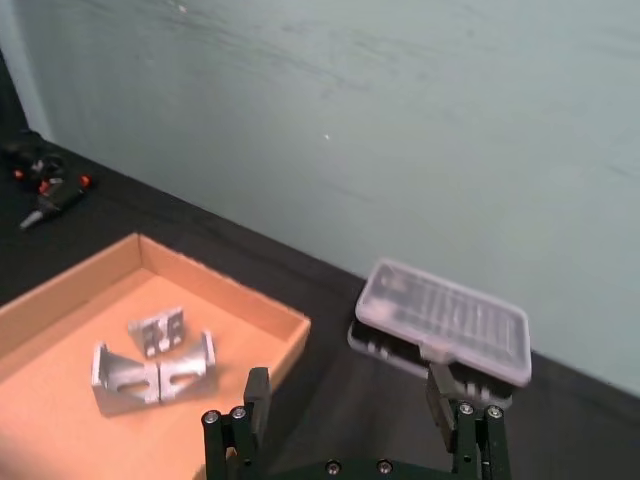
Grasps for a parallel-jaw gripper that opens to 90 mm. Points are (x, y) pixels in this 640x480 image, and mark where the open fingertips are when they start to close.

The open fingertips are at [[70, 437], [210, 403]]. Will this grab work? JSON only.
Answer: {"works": false, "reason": "slips"}

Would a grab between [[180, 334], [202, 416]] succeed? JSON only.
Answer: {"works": false, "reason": "blocked"}

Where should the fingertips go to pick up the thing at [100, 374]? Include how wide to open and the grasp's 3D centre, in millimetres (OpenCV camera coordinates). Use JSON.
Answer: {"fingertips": [[92, 403], [218, 377]], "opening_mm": 90, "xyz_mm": [-123, 115, 301]}

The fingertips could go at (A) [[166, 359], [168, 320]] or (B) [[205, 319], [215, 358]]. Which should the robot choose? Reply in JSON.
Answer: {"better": "A", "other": "misses"}

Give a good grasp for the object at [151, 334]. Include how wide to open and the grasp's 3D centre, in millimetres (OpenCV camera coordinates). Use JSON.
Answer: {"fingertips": [[135, 358], [185, 321]], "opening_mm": 52, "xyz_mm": [-133, 83, 331]}

